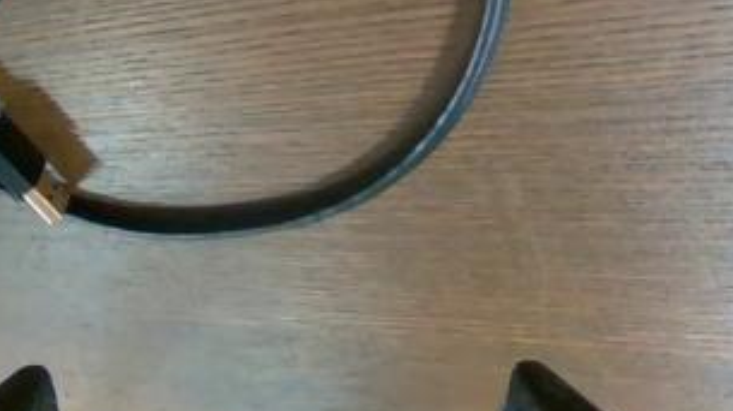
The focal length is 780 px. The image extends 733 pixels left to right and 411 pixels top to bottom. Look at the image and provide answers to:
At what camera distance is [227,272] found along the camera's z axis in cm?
23.5

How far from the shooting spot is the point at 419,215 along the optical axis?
0.650 feet

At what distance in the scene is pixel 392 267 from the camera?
21.5cm

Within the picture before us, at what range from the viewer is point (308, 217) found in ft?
0.668

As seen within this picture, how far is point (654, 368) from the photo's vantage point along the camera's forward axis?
22.0cm

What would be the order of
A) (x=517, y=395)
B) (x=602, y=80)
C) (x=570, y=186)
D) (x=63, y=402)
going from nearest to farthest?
1. (x=517, y=395)
2. (x=602, y=80)
3. (x=570, y=186)
4. (x=63, y=402)

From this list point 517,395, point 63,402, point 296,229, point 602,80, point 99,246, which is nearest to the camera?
point 517,395

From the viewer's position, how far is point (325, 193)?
0.656ft

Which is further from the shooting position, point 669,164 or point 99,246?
point 99,246

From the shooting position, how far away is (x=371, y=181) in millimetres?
191

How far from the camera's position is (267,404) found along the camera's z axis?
286 millimetres

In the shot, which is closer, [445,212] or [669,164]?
[669,164]

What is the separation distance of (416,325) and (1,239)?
0.141 metres

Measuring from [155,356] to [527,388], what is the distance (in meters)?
0.216

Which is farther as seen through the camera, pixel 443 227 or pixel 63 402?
pixel 63 402

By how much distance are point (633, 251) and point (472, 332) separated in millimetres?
55

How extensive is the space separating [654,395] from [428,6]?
133mm

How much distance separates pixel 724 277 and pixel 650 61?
63 mm

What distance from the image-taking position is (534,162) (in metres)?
0.178

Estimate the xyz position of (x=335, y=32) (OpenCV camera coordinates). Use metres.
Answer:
(-0.007, -0.037, 0.164)

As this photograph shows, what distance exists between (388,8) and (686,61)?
2.24 inches

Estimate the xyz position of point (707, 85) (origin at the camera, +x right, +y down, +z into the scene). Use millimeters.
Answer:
(64, -23, 155)

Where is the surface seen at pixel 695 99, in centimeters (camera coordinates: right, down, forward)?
(6.3, -2.1, 15.8)
